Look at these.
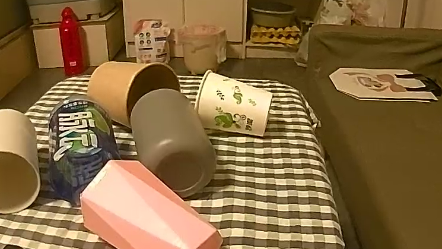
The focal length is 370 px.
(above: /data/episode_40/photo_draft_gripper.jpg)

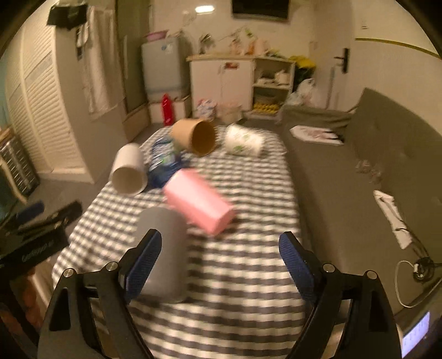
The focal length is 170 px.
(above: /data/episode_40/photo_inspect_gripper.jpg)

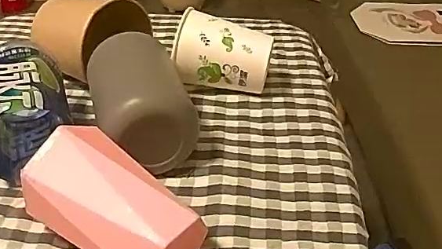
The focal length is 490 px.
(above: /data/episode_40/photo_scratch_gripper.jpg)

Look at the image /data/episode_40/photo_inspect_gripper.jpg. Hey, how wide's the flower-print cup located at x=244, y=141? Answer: Somewhere near 0.092 m.
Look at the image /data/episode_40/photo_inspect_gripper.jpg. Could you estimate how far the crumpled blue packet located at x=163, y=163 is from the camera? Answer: It's about 0.270 m away.
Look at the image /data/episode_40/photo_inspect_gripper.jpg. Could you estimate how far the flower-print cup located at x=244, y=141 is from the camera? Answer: I'd say 0.365 m.
